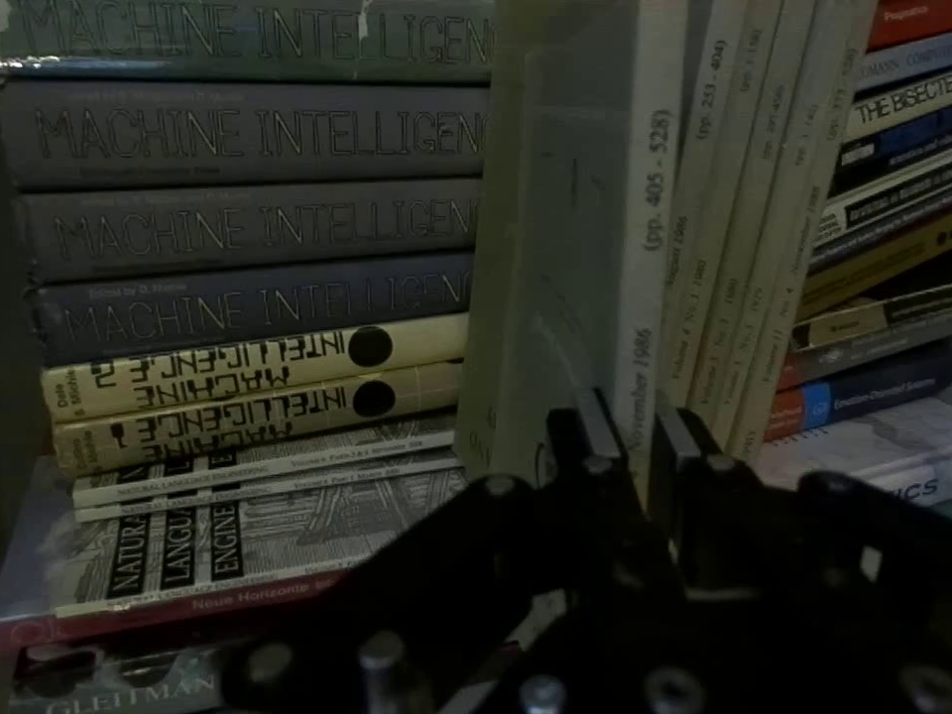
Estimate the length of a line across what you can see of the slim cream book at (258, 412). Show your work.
Actual size ≈ 2.6 cm
Endpoints: (255, 394), (263, 441)
Size in the image = √((263 - 255)² + (441 - 394)²) = 48 px
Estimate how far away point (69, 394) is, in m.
0.32
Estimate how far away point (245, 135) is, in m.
0.30
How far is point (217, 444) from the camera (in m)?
0.35
